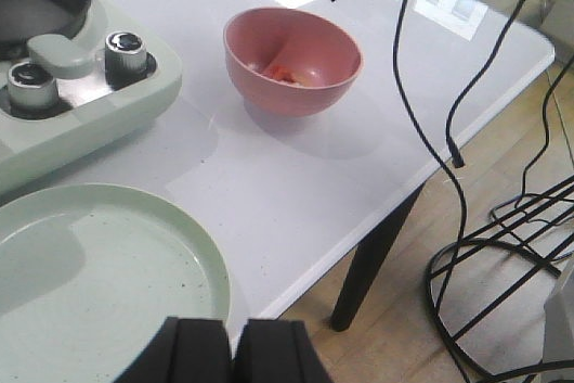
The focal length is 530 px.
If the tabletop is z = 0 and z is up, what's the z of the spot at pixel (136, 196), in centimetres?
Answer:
1.8
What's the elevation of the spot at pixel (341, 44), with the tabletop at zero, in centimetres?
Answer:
5.1
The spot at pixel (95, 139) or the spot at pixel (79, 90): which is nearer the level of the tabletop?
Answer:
spot at pixel (95, 139)
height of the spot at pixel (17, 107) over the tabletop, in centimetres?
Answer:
6.2
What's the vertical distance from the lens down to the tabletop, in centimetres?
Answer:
32.4
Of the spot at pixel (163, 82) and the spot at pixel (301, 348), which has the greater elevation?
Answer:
spot at pixel (301, 348)
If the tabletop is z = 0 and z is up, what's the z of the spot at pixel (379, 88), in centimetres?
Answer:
0.0
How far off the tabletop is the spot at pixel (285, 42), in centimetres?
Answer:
3.2
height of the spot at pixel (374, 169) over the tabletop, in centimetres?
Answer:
0.0
